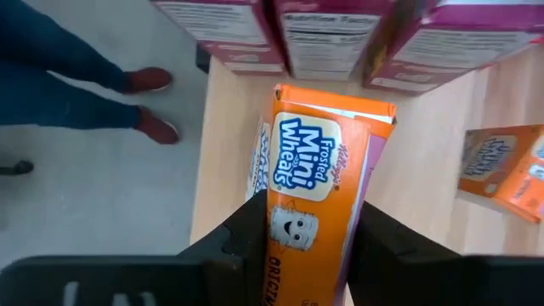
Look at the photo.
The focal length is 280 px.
Input: Can you estimate how far the orange cereal box @ (319,191) is from the surface at (45,174)? (in cm)
Output: 166.3
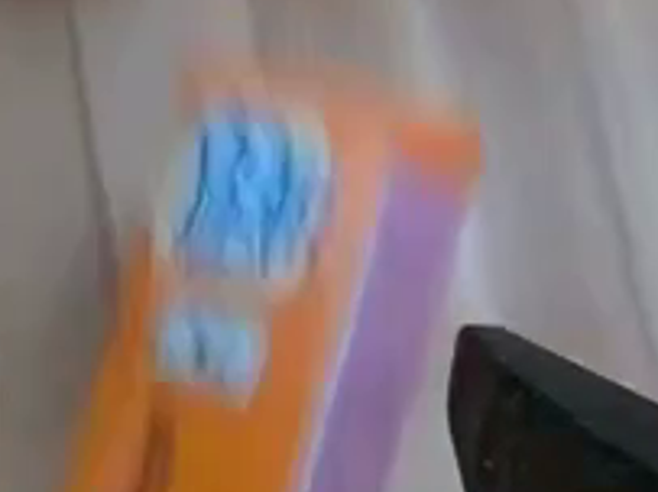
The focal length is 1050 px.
Input: Can you estimate how far the orange box @ (264,357) is from the surface at (367,69)? (in cm)
Output: 15.2
